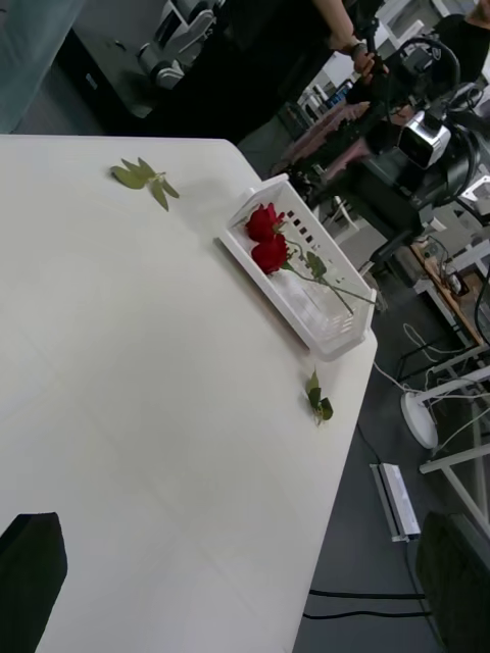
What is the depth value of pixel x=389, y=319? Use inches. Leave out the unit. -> 146.5
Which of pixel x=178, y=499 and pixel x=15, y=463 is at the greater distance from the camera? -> pixel x=178, y=499
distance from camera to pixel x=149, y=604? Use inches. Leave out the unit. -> 14.5
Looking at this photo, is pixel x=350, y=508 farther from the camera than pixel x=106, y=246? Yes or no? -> yes
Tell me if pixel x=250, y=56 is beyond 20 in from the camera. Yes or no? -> yes
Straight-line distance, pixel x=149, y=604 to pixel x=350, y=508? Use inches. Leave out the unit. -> 70.8
